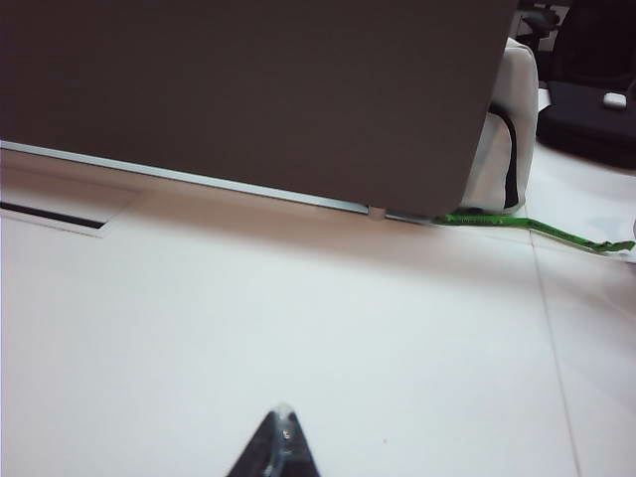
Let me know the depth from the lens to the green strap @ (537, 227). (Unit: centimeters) 61.0
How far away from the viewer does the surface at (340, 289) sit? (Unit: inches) 19.3
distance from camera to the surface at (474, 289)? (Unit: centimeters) 50.5
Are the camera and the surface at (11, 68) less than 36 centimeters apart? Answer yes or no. no
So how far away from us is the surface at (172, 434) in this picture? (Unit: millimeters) 345
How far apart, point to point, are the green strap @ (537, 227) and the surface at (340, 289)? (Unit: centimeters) 30.3
